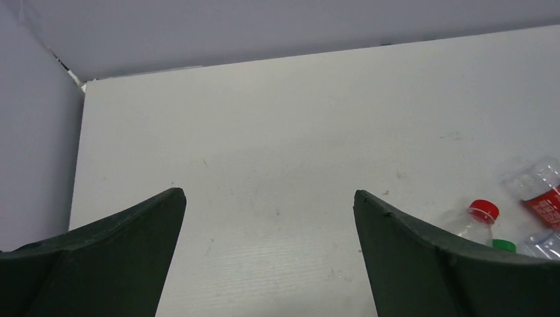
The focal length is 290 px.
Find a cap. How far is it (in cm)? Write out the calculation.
Pixel: (485, 211)
Endpoints: (477, 220), (489, 202)
Apparent size = √((489 − 477)² + (220 − 202)²) = 22 px
Physical size ≈ 2.8 cm
Distance = focal length × physical size / apparent size = 290 × 2.8 / 22 = 36.9 cm
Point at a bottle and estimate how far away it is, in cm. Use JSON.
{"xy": [471, 224], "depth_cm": 38.9}
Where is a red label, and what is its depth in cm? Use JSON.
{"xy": [543, 205], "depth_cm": 38.1}
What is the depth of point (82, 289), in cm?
7.3
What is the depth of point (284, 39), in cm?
49.5
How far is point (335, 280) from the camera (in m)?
0.362
